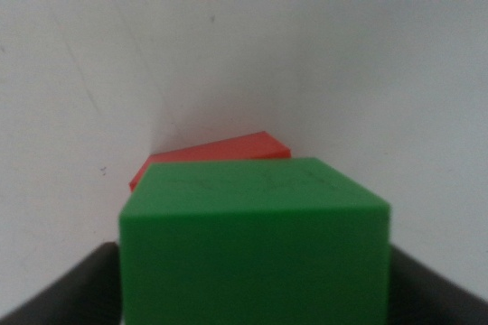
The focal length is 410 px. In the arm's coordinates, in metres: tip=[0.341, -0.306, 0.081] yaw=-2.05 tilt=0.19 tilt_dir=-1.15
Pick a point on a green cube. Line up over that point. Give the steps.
Green cube: at (254, 244)
Going straight down, the gripper lands at: (241, 269)
Gap right in the picture: about 0.001 m
Gap up in the picture: about 0.018 m
Picture right, in the arm's axes = (cos(yaw), sin(yaw)) = (cos(-2.05), sin(-2.05)) = (-0.461, -0.887)
Picture up, in the arm's axes = (-sin(yaw), cos(yaw)) = (0.887, -0.461)
Move = gap right * picture right + gap up * picture up = 0.001 * (-0.461, -0.887) + 0.018 * (0.887, -0.461) = (0.016, -0.009) m
Target = tip + move = (0.341, -0.306) + (0.016, -0.009) = (0.357, -0.315) m
Distance to move = sqrt(0.016^2 + (-0.009)^2) = 0.018 m
Already lined up (within 0.02 m)? 0.018 < 0.02, so yes
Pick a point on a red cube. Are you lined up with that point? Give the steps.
Red cube: at (209, 151)
Going straight down, the gripper lands at: (241, 269)
Gap right in the picture: about -0.004 m
Gap up in the picture: about 0.025 m
Picture right, in the arm's axes = (cos(yaw), sin(yaw)) = (cos(-2.05), sin(-2.05)) = (-0.461, -0.887)
Picture up, in the arm's axes = (-sin(yaw), cos(yaw)) = (0.887, -0.461)
Move = gap right * picture right + gap up * picture up = -0.004 * (-0.461, -0.887) + 0.025 * (0.887, -0.461) = (0.024, -0.008) m
Target = tip + move = (0.341, -0.306) + (0.024, -0.008) = (0.365, -0.314) m
Distance to move = sqrt(0.024^2 + (-0.008)^2) = 0.025 m
Lined up (within 0.02 m)? 0.025 >= 0.02, so no
